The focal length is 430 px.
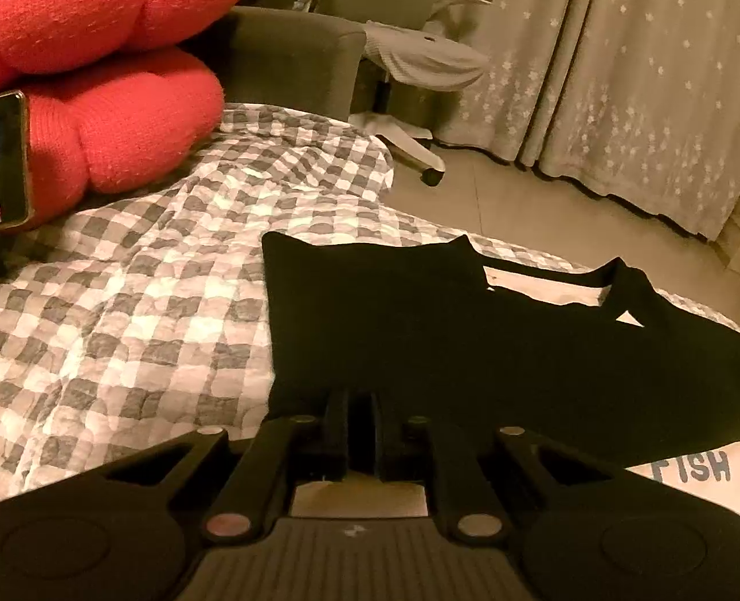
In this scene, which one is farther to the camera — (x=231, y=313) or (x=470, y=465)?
(x=231, y=313)

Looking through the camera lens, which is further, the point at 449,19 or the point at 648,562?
the point at 449,19

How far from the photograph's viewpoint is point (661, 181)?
5.336 ft

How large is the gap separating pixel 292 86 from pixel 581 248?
1204 mm

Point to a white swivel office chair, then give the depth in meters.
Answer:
(407, 51), 1.043 meters

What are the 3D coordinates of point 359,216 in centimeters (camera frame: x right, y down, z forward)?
(-0.8, -6.6, 33.4)

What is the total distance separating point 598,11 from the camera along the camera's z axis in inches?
48.50

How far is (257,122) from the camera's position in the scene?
1.599ft

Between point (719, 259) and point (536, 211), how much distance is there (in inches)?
51.73

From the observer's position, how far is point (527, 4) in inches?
52.25

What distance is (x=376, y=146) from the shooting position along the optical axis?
0.504 m

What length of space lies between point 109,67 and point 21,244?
169mm

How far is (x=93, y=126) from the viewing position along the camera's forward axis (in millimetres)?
261

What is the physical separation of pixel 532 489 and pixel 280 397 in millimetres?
125

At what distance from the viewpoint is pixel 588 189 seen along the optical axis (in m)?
1.841

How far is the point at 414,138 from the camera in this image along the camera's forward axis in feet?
5.050

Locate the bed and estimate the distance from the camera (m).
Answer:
[120, 303], 0.212 m

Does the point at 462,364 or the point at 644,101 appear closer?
the point at 462,364

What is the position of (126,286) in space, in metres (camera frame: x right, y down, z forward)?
(-0.142, -0.008, 0.222)

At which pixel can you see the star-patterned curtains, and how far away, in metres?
(607, 34), 1.295 metres

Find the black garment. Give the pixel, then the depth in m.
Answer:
(464,337), 0.231 m
